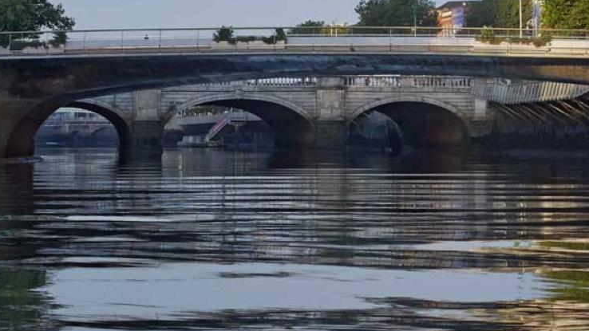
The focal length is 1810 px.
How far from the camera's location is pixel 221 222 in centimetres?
2800

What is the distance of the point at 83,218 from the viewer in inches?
1154

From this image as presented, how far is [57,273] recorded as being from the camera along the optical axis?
699 inches

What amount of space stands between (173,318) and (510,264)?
247 inches

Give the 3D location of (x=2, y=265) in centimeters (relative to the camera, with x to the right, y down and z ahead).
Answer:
(-301, 104, 1875)

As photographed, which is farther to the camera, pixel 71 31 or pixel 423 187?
pixel 71 31

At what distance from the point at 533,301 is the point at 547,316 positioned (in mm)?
1244

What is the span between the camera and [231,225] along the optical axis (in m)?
27.2

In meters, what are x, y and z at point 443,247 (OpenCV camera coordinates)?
(1.79, 0.99, 21.81)

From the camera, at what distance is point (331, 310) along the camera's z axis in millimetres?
14180

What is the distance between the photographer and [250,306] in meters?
14.6

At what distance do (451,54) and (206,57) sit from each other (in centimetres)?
992

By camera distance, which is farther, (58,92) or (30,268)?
(58,92)

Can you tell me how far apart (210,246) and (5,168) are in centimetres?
4491

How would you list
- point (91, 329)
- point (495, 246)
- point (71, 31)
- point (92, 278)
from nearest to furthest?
point (91, 329) → point (92, 278) → point (495, 246) → point (71, 31)

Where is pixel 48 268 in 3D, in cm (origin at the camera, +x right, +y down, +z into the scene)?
(-250, 105, 1848)

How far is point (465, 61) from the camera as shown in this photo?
242ft

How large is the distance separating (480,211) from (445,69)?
44.9 meters

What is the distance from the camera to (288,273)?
17.9m

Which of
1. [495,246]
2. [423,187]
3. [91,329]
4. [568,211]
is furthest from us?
[423,187]

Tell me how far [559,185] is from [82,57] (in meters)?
32.6

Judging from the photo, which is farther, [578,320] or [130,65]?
[130,65]

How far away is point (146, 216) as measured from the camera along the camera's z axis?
1190 inches
